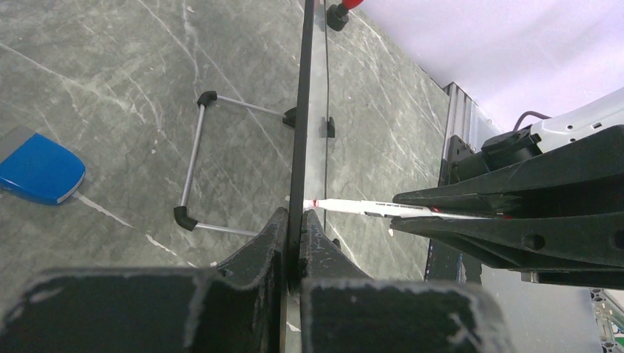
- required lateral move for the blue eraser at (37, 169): left
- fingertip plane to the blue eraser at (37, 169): 65 mm
